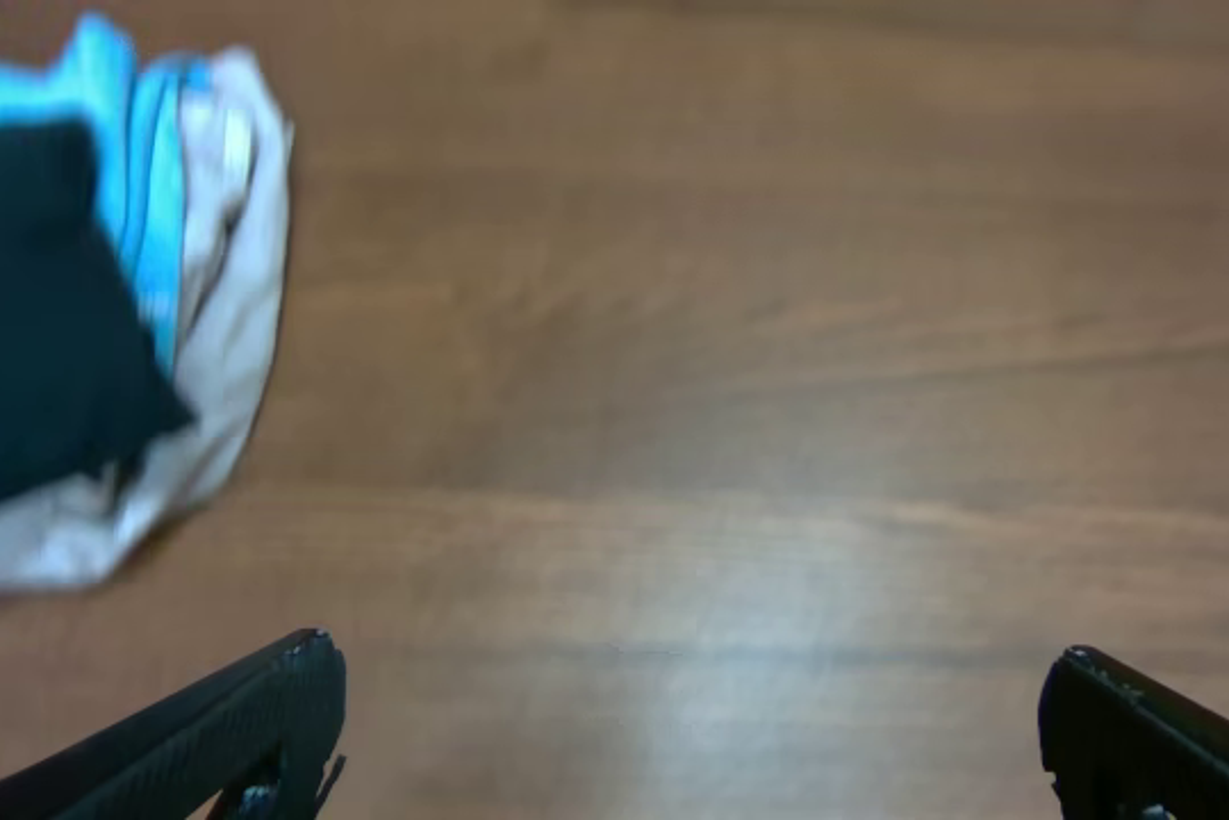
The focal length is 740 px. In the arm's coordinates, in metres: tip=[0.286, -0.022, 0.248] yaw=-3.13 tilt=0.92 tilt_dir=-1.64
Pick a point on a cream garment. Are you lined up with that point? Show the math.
Cream garment: at (51, 538)
Spot straight below the gripper: (634, 748)
Error right in the picture ≈ -0.237 m
Error up in the picture ≈ 0.071 m
Picture right, in the arm's axes = (cos(yaw), sin(yaw)) = (cos(-3.13), sin(-3.13)) = (-1.000, -0.012)
Picture up, in the arm's axes = (-sin(yaw), cos(yaw)) = (0.012, -1.000)
Move = error right · picture right + error up · picture up = -0.237 · (-1.000, -0.012) + 0.071 · (0.012, -1.000) = (0.238, -0.068) m
Target = tip + move = (0.286, -0.022) + (0.238, -0.068) = (0.524, -0.090) m
Distance to move = √(0.238² + (-0.068)²) = 0.248 m
Lined up (within 0.02 m)? 0.248 ≥ 0.02, so no
